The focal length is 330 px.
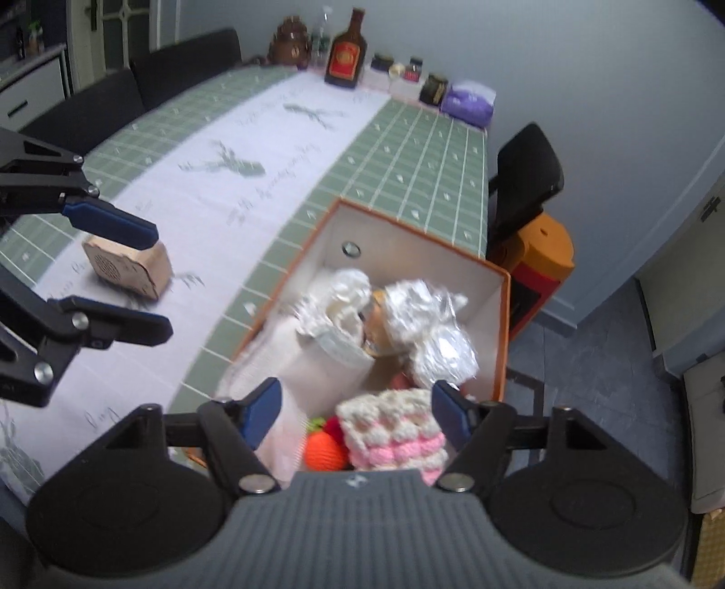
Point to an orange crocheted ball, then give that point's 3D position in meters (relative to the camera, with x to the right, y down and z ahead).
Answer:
(324, 451), at (-0.028, 0.128, 0.278)

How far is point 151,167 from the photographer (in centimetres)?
49.7

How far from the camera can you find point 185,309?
37.2 centimetres

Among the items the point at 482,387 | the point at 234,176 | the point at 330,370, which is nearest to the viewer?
the point at 330,370

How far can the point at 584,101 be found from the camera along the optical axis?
741 millimetres

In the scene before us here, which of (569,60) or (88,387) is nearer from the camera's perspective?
(88,387)

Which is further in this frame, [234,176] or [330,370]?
[234,176]

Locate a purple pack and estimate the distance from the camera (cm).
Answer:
(469, 101), 83.8 cm

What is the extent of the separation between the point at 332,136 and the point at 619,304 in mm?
2205

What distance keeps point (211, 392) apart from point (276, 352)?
111mm

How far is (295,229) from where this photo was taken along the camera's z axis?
48.2 centimetres

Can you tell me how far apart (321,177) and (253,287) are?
0.262 meters

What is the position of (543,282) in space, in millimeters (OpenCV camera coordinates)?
(589, -72, 960)

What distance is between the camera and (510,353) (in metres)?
1.381

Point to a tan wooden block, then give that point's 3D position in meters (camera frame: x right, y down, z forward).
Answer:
(131, 267), at (-0.248, -0.042, 0.315)

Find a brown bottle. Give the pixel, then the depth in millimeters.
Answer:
[347,54], 752 millimeters

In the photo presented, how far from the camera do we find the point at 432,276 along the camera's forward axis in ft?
1.324

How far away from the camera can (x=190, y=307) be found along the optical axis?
0.376 metres

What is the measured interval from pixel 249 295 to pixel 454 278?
0.815 ft

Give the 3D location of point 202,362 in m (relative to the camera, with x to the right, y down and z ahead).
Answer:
(-0.169, 0.063, 0.344)

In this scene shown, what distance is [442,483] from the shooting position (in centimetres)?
5.5
